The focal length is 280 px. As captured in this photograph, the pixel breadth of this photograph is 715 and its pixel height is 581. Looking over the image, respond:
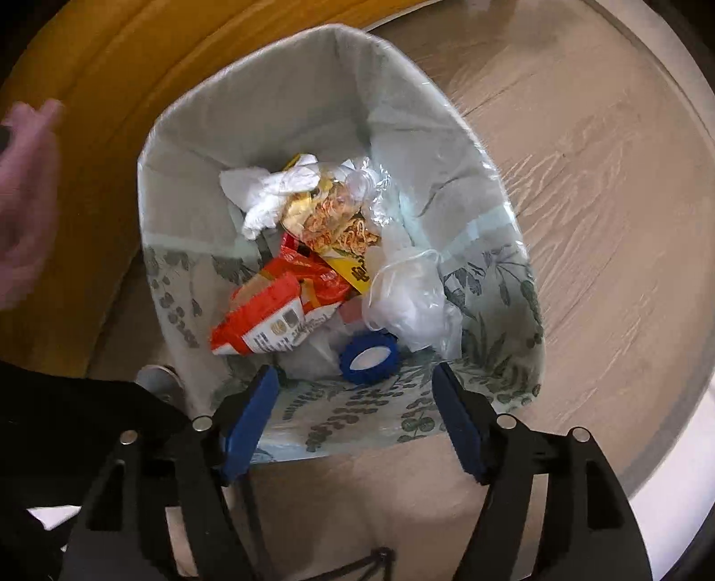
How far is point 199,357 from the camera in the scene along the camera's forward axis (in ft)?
0.49

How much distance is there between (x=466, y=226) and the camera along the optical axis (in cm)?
15.5

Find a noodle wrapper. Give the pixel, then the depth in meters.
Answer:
[340,219], 0.250 meters

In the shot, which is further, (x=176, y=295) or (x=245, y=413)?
(x=176, y=295)

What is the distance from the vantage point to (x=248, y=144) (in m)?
0.22

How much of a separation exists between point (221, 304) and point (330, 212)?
0.13 meters

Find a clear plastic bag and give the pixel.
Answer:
(412, 305)

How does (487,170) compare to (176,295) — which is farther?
(176,295)

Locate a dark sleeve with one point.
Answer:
(66,426)

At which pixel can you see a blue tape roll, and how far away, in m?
(369, 356), 0.230 m

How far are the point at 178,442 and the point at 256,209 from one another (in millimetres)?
220

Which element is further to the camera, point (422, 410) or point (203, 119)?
point (203, 119)

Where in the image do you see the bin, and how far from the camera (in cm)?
(290, 103), 19.3 cm

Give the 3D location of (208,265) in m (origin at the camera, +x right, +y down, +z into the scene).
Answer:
(-0.115, -0.020, 0.189)

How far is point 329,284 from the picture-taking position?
236mm

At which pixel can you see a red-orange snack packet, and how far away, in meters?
(263, 323), 0.178 meters

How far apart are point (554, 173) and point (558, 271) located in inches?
5.06

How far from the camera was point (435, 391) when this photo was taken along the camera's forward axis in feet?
0.36

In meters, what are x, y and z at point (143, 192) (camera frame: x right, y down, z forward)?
(-0.148, -0.069, 0.138)

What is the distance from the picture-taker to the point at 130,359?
14.53 inches

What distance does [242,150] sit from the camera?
227mm

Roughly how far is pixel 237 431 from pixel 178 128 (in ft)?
0.71

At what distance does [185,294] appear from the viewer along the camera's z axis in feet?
0.52
